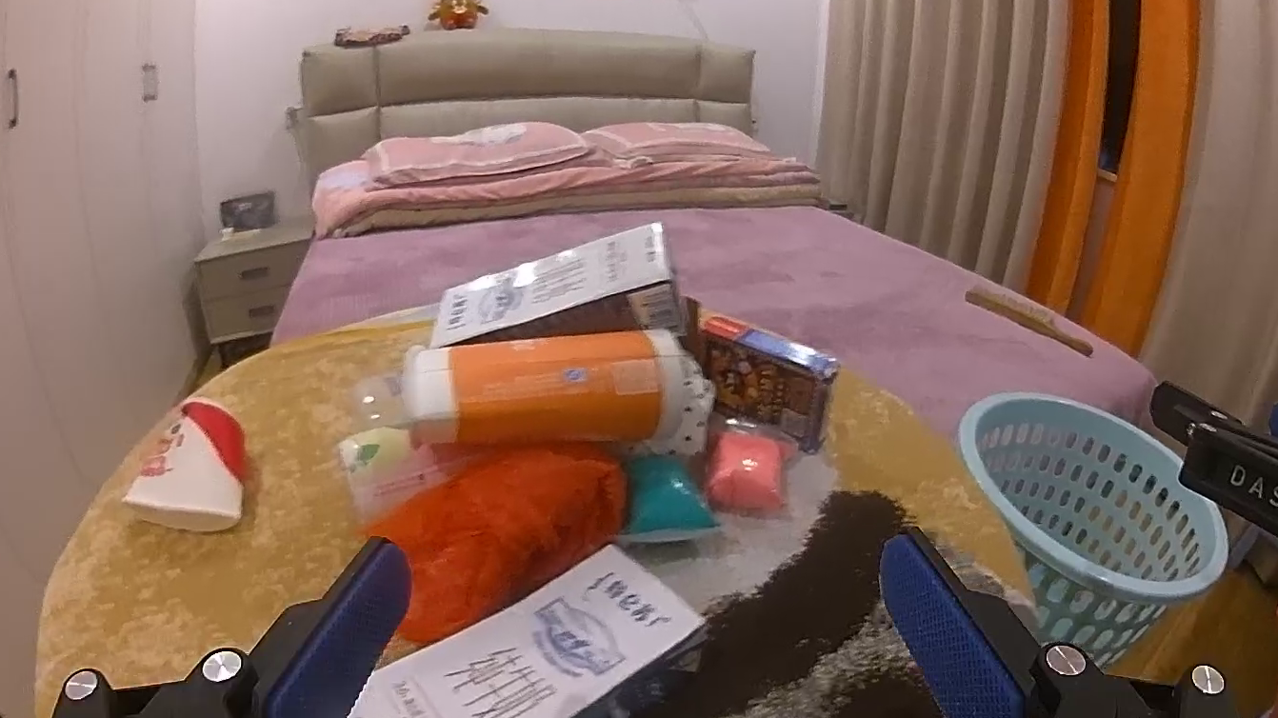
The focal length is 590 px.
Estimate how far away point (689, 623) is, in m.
0.199
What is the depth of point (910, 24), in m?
1.997
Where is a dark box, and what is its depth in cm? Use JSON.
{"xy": [772, 378], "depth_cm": 34.1}
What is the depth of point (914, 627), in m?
0.092
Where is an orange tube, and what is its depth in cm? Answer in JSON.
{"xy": [545, 388], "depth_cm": 23.2}
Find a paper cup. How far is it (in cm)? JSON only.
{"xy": [192, 459], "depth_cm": 25.2}
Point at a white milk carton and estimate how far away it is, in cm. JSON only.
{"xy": [521, 683], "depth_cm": 17.7}
